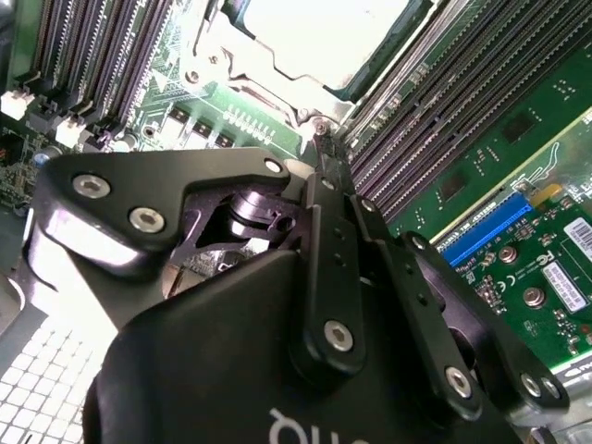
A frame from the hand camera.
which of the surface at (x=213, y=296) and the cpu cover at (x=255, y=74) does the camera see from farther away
The cpu cover at (x=255, y=74).

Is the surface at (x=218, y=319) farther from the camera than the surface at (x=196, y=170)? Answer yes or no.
No.

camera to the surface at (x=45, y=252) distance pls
Roughly 72 millimeters.

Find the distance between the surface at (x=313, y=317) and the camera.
Roughly 70 millimeters.

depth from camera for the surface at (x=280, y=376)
Roughly 63 millimeters.

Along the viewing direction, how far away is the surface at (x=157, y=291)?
Roughly 76 millimeters.

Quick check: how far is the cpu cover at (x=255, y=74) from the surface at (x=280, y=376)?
Roughly 105 millimeters.

